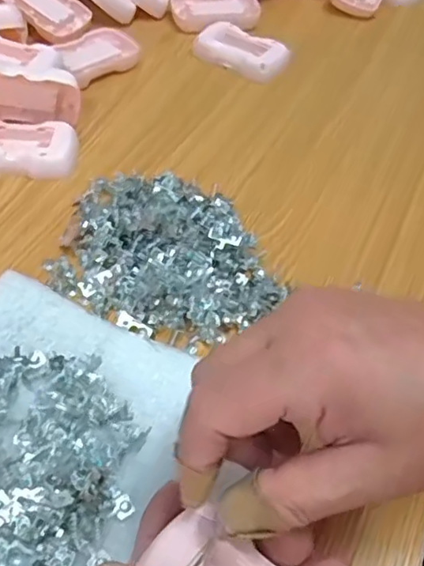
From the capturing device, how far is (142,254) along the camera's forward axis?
36.0 centimetres

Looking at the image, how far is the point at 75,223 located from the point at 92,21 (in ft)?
0.927

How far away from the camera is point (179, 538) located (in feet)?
0.734

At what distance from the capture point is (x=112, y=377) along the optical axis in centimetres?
31.4

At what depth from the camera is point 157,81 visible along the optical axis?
0.522 m

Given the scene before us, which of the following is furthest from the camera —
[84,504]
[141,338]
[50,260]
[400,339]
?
[50,260]

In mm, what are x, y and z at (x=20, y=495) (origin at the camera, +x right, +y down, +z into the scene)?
(-89, 99, 270)

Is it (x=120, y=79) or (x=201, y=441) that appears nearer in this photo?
(x=201, y=441)

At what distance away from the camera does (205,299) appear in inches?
13.95

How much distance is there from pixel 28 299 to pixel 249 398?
0.195 meters

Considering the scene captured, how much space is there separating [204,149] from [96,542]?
1.028ft

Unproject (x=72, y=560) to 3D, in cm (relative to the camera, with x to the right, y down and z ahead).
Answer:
(-6.1, 12.0, 25.3)

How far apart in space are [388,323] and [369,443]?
0.042m

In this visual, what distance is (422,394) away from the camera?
0.195m

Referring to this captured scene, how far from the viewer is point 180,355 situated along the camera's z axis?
33.0cm

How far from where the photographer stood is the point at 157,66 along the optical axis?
538mm

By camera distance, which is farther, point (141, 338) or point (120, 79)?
point (120, 79)

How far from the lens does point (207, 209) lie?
1.281 feet

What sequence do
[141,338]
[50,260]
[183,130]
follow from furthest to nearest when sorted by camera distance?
[183,130], [50,260], [141,338]

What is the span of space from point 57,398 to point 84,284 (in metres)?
0.089

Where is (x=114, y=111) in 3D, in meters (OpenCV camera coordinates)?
(-0.084, -0.149, 0.497)

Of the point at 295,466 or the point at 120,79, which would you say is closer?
the point at 295,466

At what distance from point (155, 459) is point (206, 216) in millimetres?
166
